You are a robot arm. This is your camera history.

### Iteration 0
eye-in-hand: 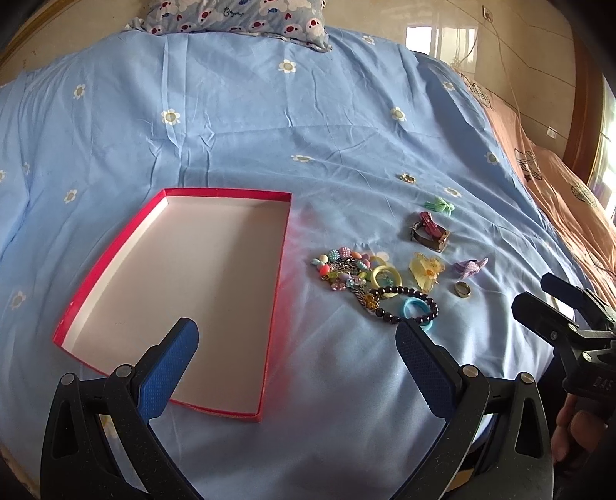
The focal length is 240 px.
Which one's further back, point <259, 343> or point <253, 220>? Between point <253, 220> and point <259, 343>, the one that lies farther from the camera is point <253, 220>.

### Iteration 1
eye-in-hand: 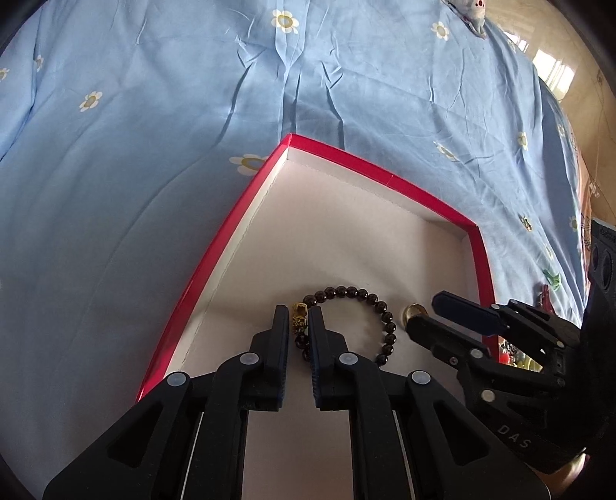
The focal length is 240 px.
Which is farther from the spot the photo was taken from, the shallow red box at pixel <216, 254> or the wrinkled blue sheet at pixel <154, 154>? Comparing the shallow red box at pixel <216, 254> with the wrinkled blue sheet at pixel <154, 154>, the object at greater depth is the wrinkled blue sheet.

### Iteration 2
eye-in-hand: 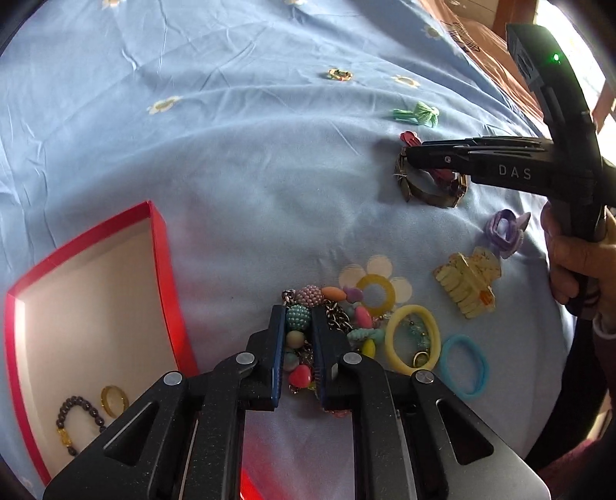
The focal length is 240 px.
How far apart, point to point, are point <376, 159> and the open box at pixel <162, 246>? The estimated distance from the open box at pixel <162, 246> to point <376, 159> is 17 cm.
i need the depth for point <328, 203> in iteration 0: Point <328, 203> in iteration 0 lies at roughly 35 cm from the camera.
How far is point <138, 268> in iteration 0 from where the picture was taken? The distance from the camera to point <138, 268> in iteration 0 comes out to 24 cm.

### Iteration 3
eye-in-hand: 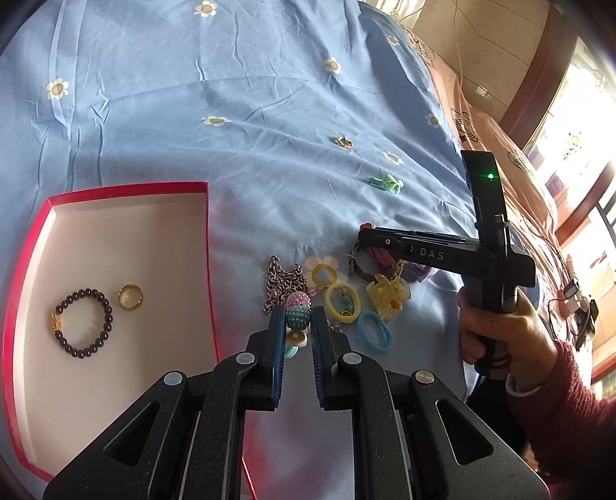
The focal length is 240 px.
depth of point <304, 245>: The distance between the lens and point <304, 245> is 24 cm.
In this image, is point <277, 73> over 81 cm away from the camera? No
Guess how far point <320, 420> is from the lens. The camera sees point <320, 420> at a depth of 14 cm.
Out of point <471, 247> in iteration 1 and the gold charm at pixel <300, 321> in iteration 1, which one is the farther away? Of the pair point <471, 247> in iteration 1 and the gold charm at pixel <300, 321> in iteration 1, the one farther out is point <471, 247> in iteration 1.
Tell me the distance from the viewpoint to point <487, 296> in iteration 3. The depth of point <487, 296> in iteration 3 is 15 cm.

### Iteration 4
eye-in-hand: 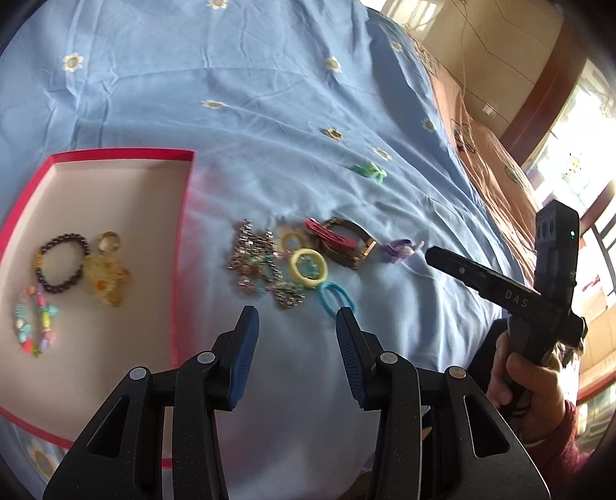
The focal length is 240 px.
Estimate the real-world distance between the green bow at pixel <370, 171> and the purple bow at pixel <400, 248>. Straight-line distance, the green bow at pixel <370, 171> to the purple bow at pixel <400, 248>: 13 cm.
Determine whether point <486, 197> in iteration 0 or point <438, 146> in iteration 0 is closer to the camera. Of point <486, 197> in iteration 0 and point <438, 146> in iteration 0, nearest the camera position is point <486, 197> in iteration 0.
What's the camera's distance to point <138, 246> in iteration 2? Measured from the camera, point <138, 246> in iteration 2 is 14 cm away.

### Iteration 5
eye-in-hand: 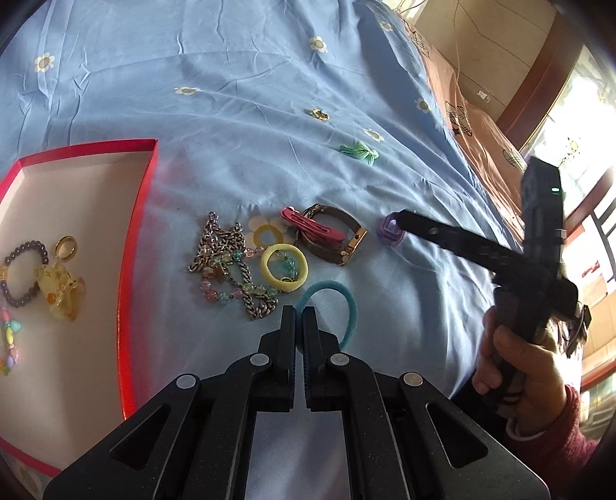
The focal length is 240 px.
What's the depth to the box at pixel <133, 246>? As far as I can tell, the box at pixel <133, 246> is 14 cm from the camera.
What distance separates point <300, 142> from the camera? The z-distance from the camera to point <300, 142> is 27 cm.
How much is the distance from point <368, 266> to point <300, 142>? The actual distance between point <368, 266> and point <300, 142> is close to 17 cm.
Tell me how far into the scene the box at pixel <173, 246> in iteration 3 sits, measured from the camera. The distance from the camera to the box at pixel <173, 246> in iteration 3 comes out to 20 cm.
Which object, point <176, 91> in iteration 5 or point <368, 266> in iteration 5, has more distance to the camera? Between point <176, 91> in iteration 5 and point <368, 266> in iteration 5, the more distant from the lens is point <176, 91> in iteration 5.
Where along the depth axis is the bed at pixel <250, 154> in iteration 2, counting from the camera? The camera is separated from the bed at pixel <250, 154> in iteration 2 by 17 cm.
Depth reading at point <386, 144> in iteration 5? Point <386, 144> in iteration 5 lies at roughly 37 cm from the camera.
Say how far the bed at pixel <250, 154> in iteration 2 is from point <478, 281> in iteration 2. The straight-line distance between the bed at pixel <250, 154> in iteration 2 and point <478, 281> in iteration 2 is 18 cm.
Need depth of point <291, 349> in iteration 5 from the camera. Seen from the camera, point <291, 349> in iteration 5 lies at a depth of 9 cm.
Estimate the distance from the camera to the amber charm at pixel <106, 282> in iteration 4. Looking through the camera, the amber charm at pixel <106, 282> in iteration 4 is about 13 cm away.
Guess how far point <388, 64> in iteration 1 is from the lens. From where the picture was taken, point <388, 64> in iteration 1 is about 29 cm away.
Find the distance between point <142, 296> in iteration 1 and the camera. The estimated depth of point <142, 296> in iteration 1 from the camera is 11 cm.
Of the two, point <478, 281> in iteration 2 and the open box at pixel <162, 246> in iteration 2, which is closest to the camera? Comparing point <478, 281> in iteration 2 and the open box at pixel <162, 246> in iteration 2, the smaller distance from the camera belongs to point <478, 281> in iteration 2.
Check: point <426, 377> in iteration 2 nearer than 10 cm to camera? Yes
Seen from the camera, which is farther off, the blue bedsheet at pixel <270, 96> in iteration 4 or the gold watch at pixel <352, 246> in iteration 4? Of the blue bedsheet at pixel <270, 96> in iteration 4 and the gold watch at pixel <352, 246> in iteration 4, the camera is farther from the blue bedsheet.
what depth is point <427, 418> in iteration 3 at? The scene depth at point <427, 418> in iteration 3 is 5 cm.
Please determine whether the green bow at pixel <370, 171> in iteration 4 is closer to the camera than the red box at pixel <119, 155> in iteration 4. No
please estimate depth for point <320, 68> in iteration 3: The camera sees point <320, 68> in iteration 3 at a depth of 43 cm.
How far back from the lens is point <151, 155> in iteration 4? The distance from the camera to point <151, 155> in iteration 4 is 22 cm.
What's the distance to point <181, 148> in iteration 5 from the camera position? From where the picture was taken, point <181, 148> in iteration 5 is about 22 cm away.
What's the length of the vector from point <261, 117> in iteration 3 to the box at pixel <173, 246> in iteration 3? As the crow flies, point <261, 117> in iteration 3 to the box at pixel <173, 246> in iteration 3 is 29 cm.
